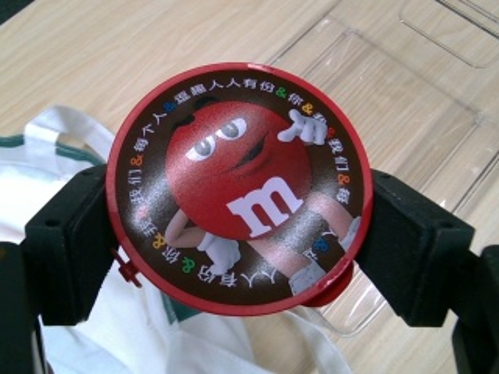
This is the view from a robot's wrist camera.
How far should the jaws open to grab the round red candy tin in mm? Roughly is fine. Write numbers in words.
sixty-nine millimetres

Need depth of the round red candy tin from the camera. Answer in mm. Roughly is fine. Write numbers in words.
eighty-eight millimetres

